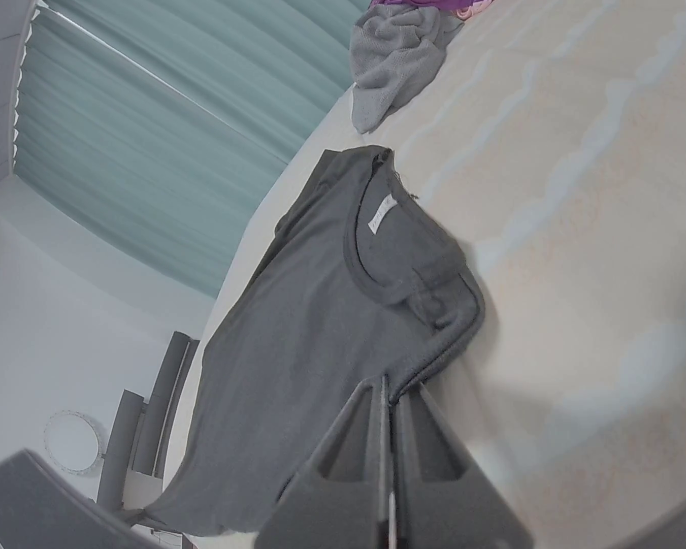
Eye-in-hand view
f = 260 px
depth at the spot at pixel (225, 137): 150.5 cm.
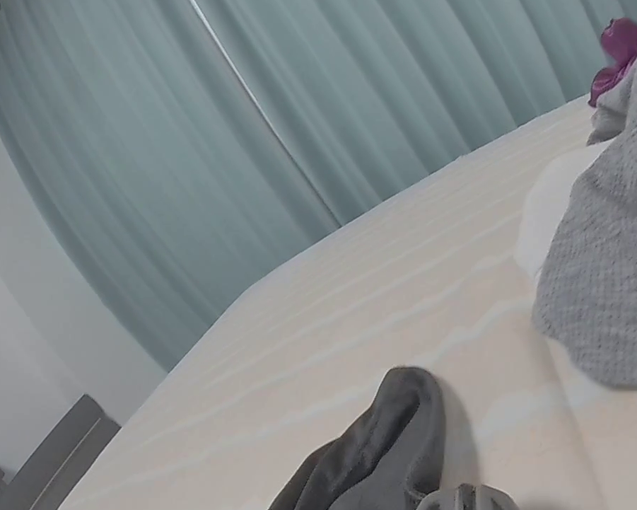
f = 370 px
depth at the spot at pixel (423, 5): 112.3 cm.
